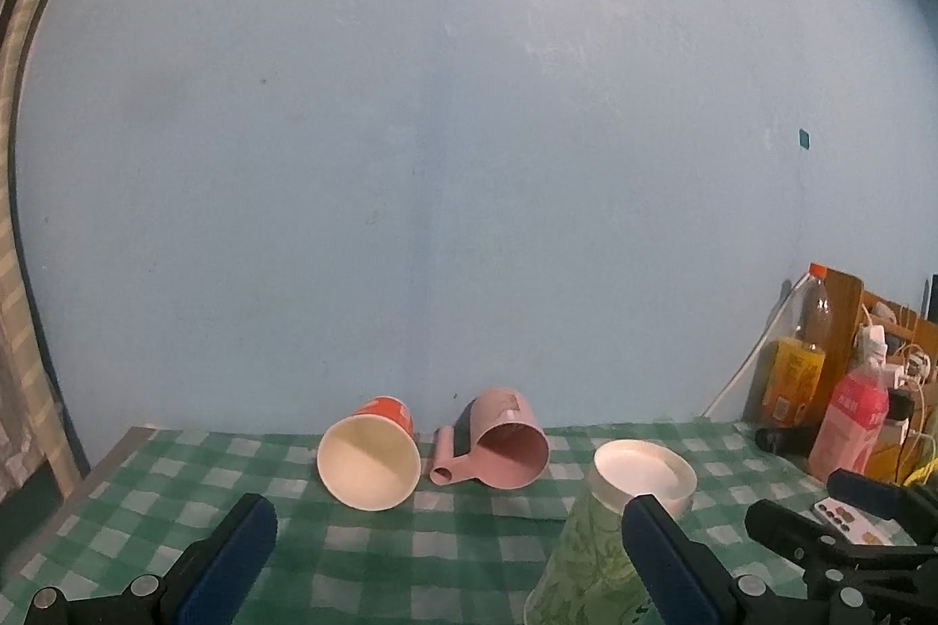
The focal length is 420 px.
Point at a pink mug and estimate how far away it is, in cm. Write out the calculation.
Position in the image: (508, 457)
Opposite edges: (488, 485), (494, 389)
Span in the image = √((494 - 488)² + (485 - 389)²) = 96 px
True span ≈ 10.0 cm
Distance from the camera = focal length · true span / span in the image = 420 · 10.0 / 96 = 43.8 cm
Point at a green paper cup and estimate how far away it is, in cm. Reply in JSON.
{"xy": [587, 604], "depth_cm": 19.6}
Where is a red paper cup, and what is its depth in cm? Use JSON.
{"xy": [368, 457], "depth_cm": 38.1}
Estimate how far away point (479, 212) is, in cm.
40.1
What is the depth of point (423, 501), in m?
0.37
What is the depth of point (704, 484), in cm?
39.9
